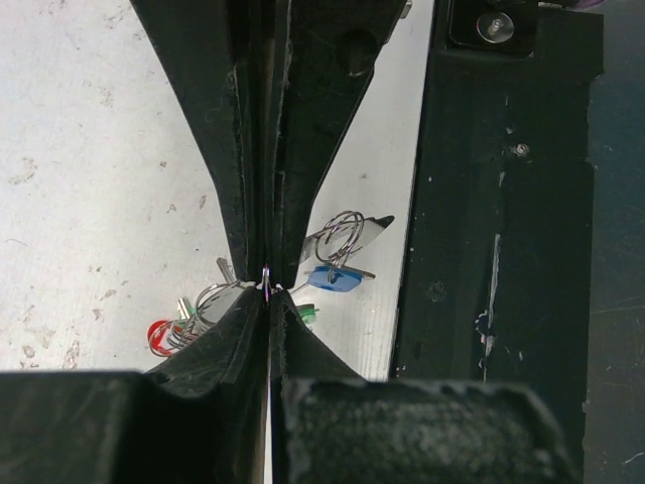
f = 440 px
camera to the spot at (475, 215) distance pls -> ~34.2 cm
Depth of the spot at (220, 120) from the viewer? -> ~9.7 cm
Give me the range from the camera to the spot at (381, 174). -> ~34.5 cm
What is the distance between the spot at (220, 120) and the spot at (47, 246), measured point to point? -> ~28.8 cm
